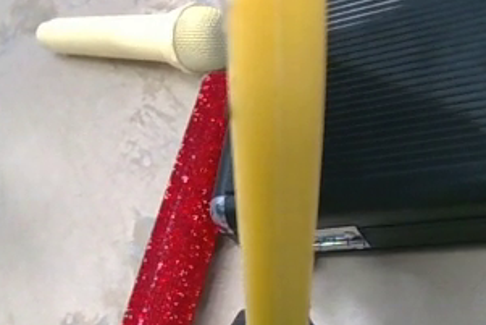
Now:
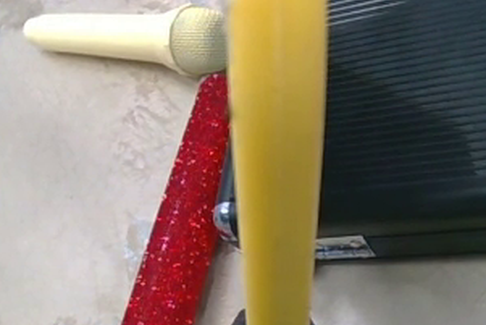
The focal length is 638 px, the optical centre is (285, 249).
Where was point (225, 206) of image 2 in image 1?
[220, 199]
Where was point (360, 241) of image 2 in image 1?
[360, 233]
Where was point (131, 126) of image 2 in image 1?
[138, 125]
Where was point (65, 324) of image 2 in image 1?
[74, 319]
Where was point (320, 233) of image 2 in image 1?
[320, 226]
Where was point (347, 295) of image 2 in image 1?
[346, 286]
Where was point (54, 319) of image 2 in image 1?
[63, 314]
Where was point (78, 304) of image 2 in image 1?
[86, 300]
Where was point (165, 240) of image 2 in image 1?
[166, 235]
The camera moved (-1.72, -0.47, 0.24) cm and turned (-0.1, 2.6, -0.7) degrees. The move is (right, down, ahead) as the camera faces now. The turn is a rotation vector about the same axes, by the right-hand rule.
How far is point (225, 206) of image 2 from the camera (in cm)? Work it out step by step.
Match in image 1: (220, 199)
Lens distortion: small
With the camera's turn undone = (220, 199) rotated by (0.1, -2.6, 0.7) degrees = (191, 197)
Parallax in x = 191 - 225 = -34 px
Pixels from centre = 191 - 285 = -94 px
Depth = (focal length * move right - pixels from centre * move ahead) / parallax = (638 * (-1.72) - (-94) * 0.24) / (-34) = (-1097.36 - (-22.56)) / (-34) = -1074.8 / (-34) = 31.6 cm
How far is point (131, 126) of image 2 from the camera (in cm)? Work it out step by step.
Match in image 1: (138, 125)
Lens distortion: small
With the camera's turn undone = (138, 125) rotated by (0.1, -2.6, 0.7) degrees = (109, 120)
Parallax in x = 109 - 131 = -22 px
Pixels from centre = 109 - 285 = -176 px
Depth = (focal length * move right - pixels from centre * move ahead) / parallax = (638 * (-1.72) - (-176) * 0.24) / (-22) = (-1097.36 - (-42.24)) / (-22) = -1055.12 / (-22) = 48.0 cm
